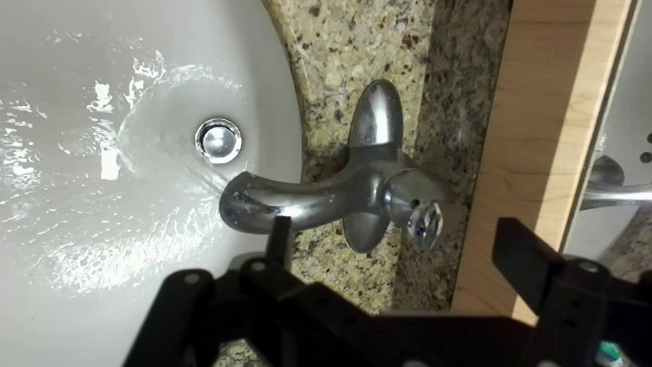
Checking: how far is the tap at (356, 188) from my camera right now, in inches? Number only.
10.6

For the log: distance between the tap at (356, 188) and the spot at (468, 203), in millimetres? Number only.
97

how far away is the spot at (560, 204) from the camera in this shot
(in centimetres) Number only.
23.5

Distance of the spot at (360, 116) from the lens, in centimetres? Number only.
31.4

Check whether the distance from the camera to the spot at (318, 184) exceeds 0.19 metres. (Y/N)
Y

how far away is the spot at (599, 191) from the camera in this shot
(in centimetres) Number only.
28.8

